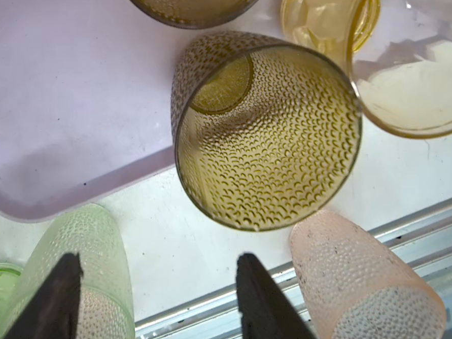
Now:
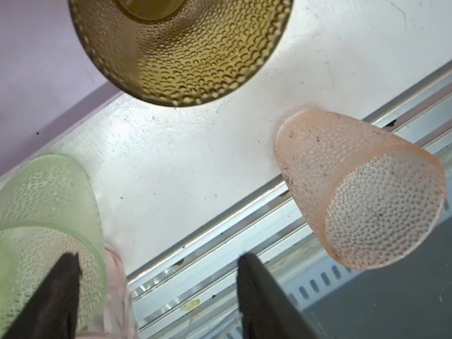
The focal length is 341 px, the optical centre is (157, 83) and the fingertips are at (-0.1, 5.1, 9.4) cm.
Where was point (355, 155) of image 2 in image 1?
[370, 280]
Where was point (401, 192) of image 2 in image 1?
[401, 312]
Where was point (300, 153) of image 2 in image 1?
[317, 257]
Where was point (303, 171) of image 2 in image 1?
[318, 277]
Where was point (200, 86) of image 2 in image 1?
[257, 210]
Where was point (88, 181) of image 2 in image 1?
[118, 234]
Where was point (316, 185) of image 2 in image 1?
[329, 296]
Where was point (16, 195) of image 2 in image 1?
[58, 238]
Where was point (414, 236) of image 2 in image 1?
out of view
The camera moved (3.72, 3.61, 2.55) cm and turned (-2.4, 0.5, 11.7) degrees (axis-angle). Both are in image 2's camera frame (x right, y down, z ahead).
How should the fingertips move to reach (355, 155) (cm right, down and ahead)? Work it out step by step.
Match in image 1: (370, 280)
Lens distortion: small, but non-square pixels can throw off triangulation
Depth by eye ≈ 17.7 cm
Right of the camera ≈ 10.3 cm
Down from the camera ≈ 3.5 cm
From the fingertips = (right, down, depth) - fingertips = (10.3, 3.5, 17.7) - (-0.1, 5.1, 9.4) = (10.4, -1.6, 8.3) cm
Between the fingers? no
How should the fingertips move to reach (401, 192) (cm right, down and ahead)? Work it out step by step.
Match in image 1: (401, 312)
Lens distortion: small, but non-square pixels can throw off triangulation
Depth by eye ≈ 21.0 cm
Right of the camera ≈ 15.0 cm
Down from the camera ≈ 6.3 cm
From the fingertips = (right, down, depth) - fingertips = (15.0, 6.3, 21.0) - (-0.1, 5.1, 9.4) = (15.1, 1.2, 11.6) cm
Between the fingers? no
